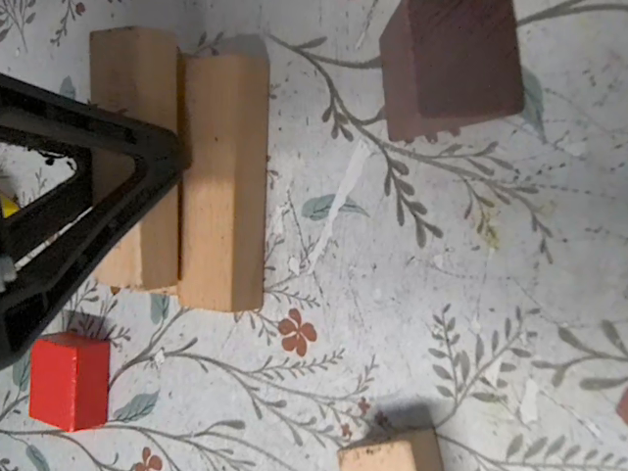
Operator: Would nudging the camera rightward bring the red cube located at 70,378 closer to the middle of the view?
Robot: no
Operator: To move the red cube located at 70,378 farther from the frame's centre, would a right or left pan of the camera help?
Robot: right
